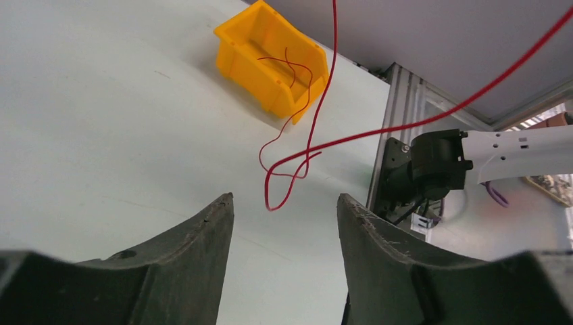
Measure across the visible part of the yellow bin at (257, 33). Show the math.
Real size ~ 18.6 cm
Edge pixels: (225, 22), (316, 98)
Size in pixels = sqrt((316 - 225)**2 + (98 - 22)**2) = 119 px
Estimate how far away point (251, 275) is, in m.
0.384
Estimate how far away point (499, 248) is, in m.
0.552
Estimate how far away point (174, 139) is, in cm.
42.1
